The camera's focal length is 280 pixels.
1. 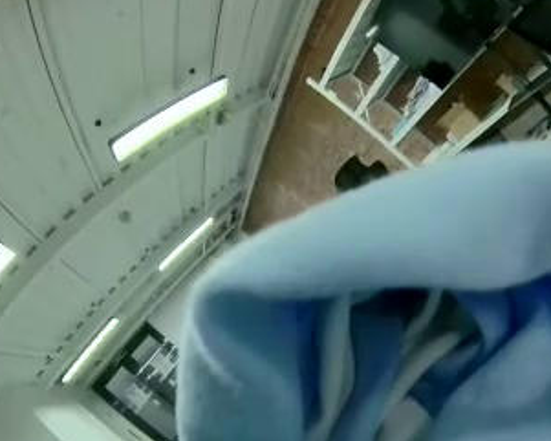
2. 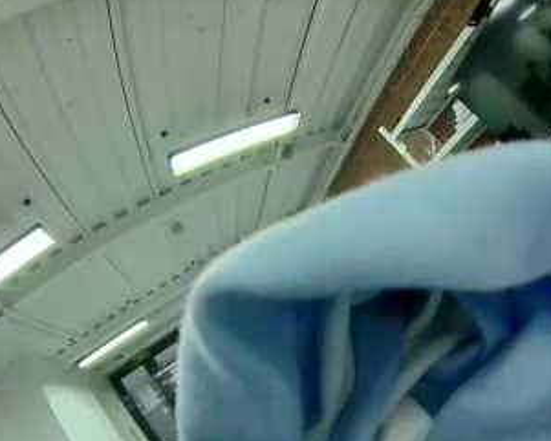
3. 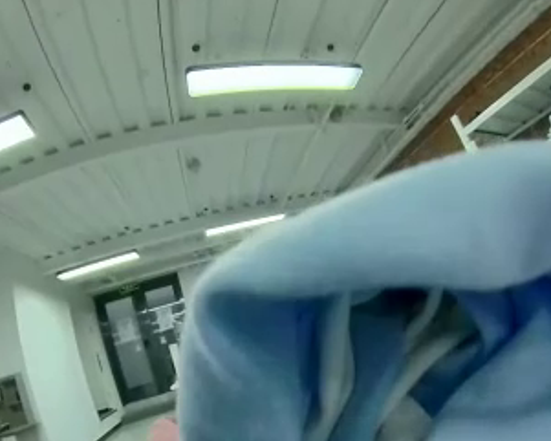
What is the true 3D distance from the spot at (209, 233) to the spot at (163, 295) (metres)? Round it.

1.4 m

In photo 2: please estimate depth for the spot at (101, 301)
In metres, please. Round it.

3.4 m

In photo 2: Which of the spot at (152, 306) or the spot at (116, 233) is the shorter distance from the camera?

The spot at (116, 233)

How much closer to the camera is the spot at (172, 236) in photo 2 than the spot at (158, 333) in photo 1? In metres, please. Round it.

1.1 m

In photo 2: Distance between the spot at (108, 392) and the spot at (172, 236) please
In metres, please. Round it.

3.2 m

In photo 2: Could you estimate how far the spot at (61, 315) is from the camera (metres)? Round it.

3.0 m

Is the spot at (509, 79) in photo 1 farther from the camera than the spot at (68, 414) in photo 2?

No

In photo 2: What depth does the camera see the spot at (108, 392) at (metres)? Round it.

3.9 m

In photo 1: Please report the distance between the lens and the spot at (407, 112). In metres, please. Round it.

2.3 m

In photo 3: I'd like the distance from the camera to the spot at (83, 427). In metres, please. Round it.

2.9 m

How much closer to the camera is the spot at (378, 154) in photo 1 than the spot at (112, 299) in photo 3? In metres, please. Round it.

1.0 m

